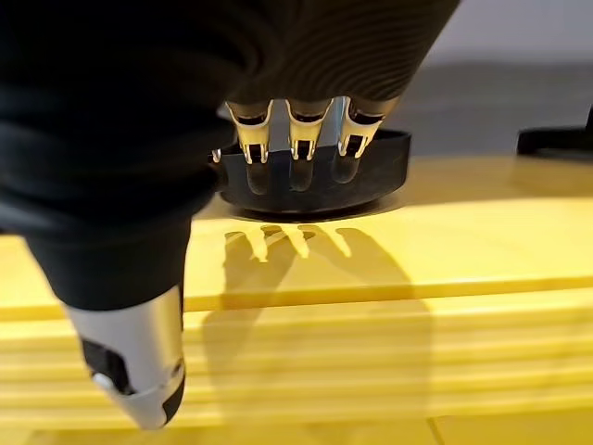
How far does the point at (420, 308) lie from the point of view of this shot? In mm, please. Number only.
Answer:
107
Between the point at (531, 311) and the point at (245, 119), how much farther out is the latter? In mm, please. Number only.
Answer:
38
From where this photo was taken, how far away is the point at (167, 409)? In mm, please. Number only.
Answer:
81
I wonder if the point at (197, 285) is further away from the camera than the point at (136, 362). Write 1 for yes and 0 for no.
Answer:
1
what depth is the point at (345, 341) at
In mm, please. Number only.
Answer:
109
Please estimate how far the point at (420, 308) lies from the point at (345, 341). In mm, please. Number only.
Answer:
30
